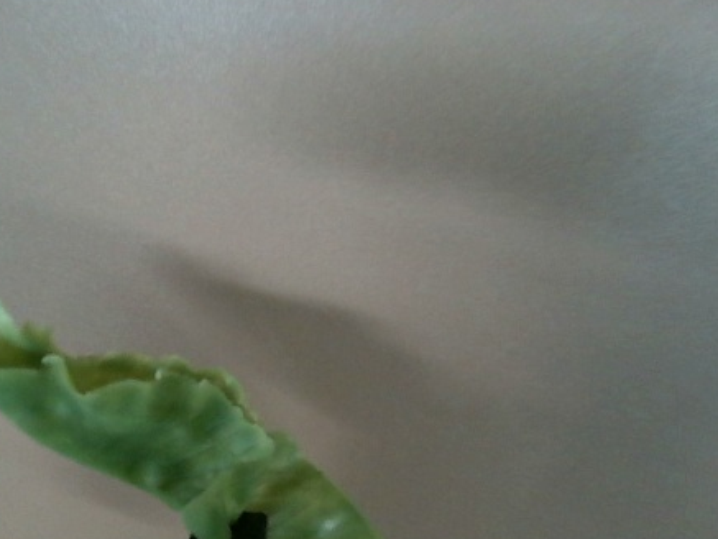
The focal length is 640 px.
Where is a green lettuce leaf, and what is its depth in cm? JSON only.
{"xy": [168, 426], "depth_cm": 15.0}
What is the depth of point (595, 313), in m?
0.203
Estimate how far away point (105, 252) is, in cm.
22.0
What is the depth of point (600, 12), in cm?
17.0
